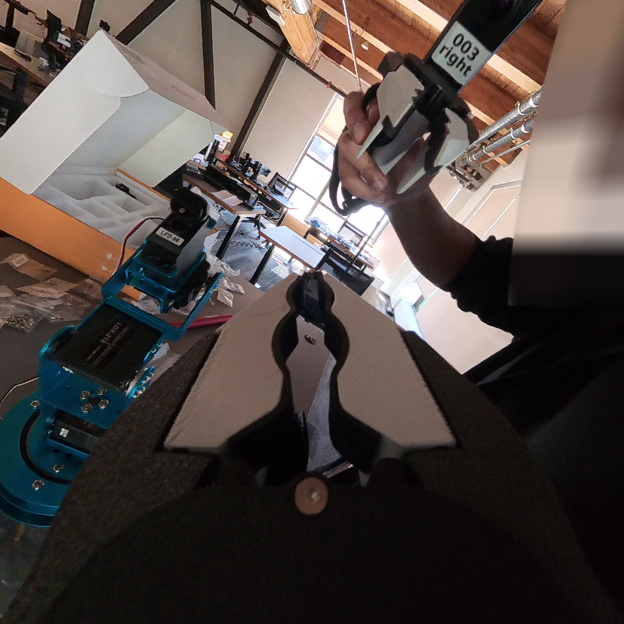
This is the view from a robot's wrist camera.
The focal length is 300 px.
<question>Is the open box located at x=74, y=138 nearer to the point the photo was taken from than the spot at x=19, y=22?</question>
<answer>Yes.</answer>
<question>depth from camera for the spot at x=509, y=413
No need to be exact.</question>
<answer>About 0.27 metres.</answer>
<question>Is the spot at x=506, y=461 at less than 0.1 metres from the camera?</question>
<answer>Yes.</answer>
<question>Determine the additional camera distance of the spot at x=435, y=284 over the spot at x=539, y=399. No need to be exact.</question>
<answer>About 0.17 metres.</answer>
<question>What margin of depth does the spot at x=143, y=113 have over the spot at x=74, y=459? No need to be exact.</question>
<answer>About 0.34 metres.</answer>
